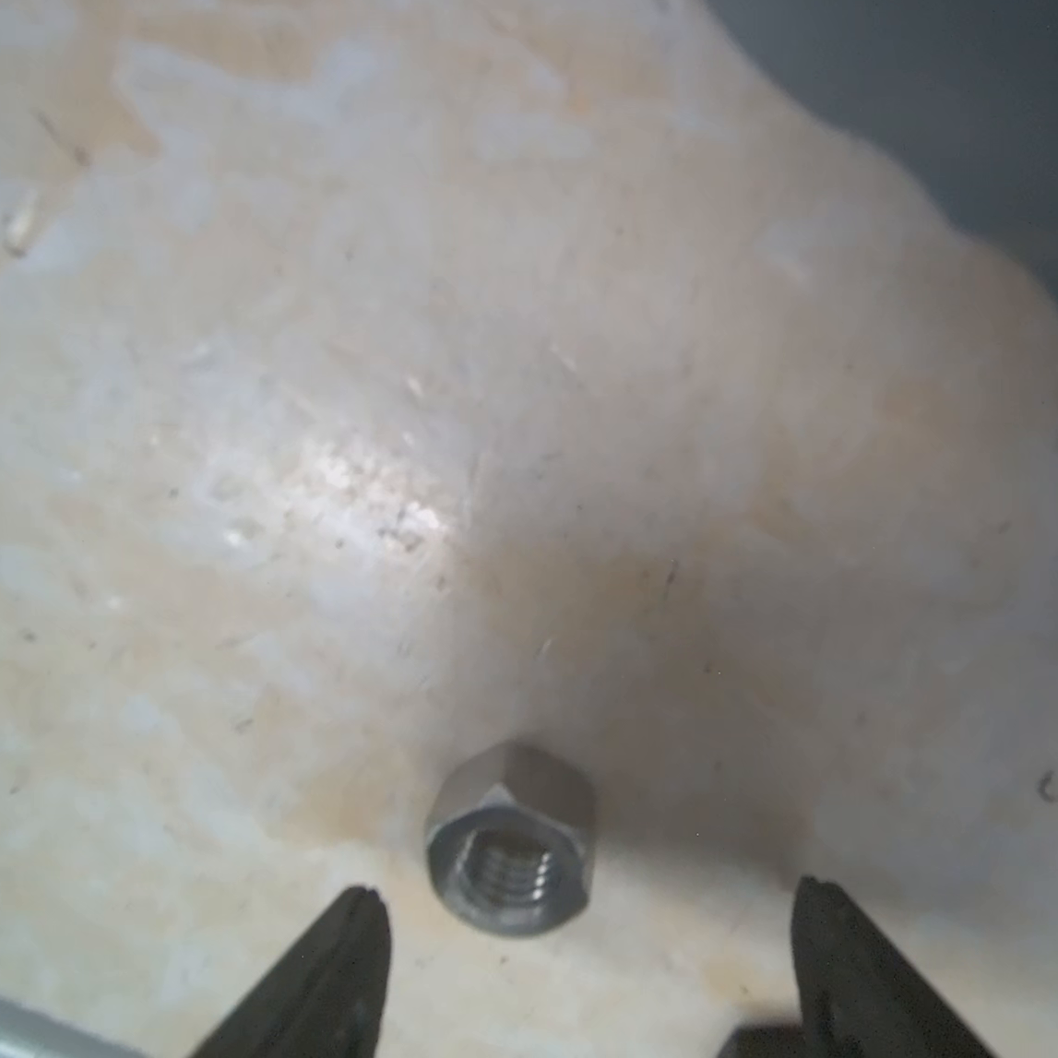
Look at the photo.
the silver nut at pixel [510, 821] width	2.5 cm
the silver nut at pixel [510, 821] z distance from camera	9.1 cm
